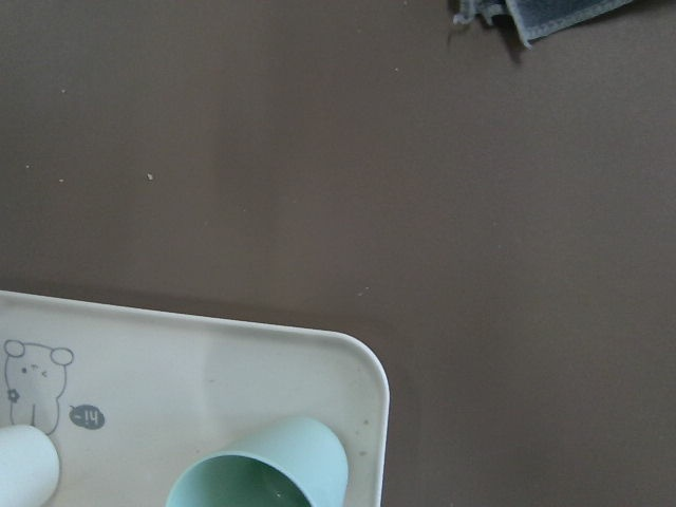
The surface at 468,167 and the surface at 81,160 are 26 cm apart.
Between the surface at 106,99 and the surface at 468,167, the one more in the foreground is the surface at 468,167.
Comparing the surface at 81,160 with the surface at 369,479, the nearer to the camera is the surface at 369,479.
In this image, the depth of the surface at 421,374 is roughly 27 cm.
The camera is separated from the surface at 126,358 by 32 cm.
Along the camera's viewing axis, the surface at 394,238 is 28 cm out.
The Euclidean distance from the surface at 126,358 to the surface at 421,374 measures 19 cm.
